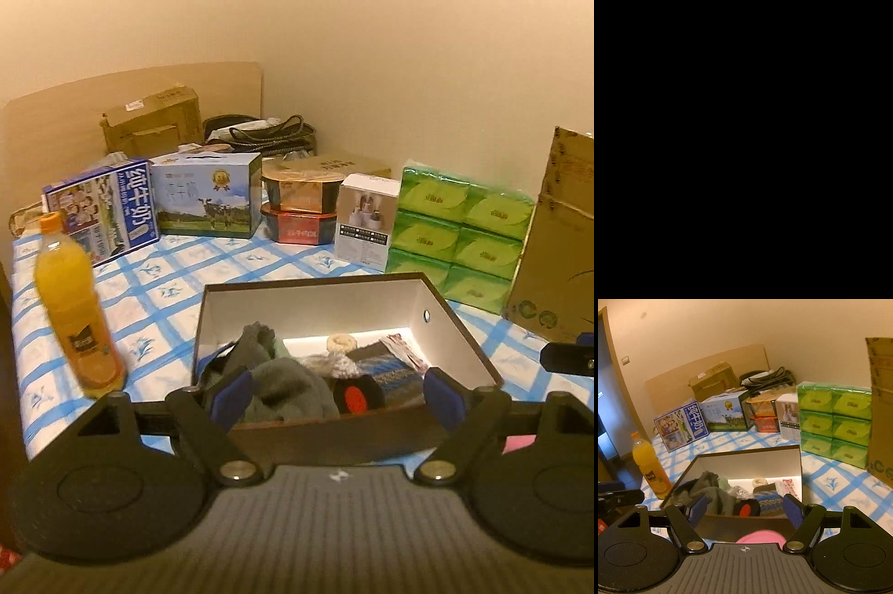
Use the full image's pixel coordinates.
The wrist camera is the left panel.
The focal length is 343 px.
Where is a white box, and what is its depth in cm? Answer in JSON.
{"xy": [366, 229], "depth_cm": 73.2}
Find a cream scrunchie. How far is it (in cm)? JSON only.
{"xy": [341, 341], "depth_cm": 55.4}
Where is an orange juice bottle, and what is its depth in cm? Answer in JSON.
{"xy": [76, 311], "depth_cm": 33.4}
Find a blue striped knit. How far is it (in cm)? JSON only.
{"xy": [389, 370], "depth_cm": 47.5}
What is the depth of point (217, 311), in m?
0.491
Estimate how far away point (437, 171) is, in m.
0.621
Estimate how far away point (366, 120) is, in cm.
131.2
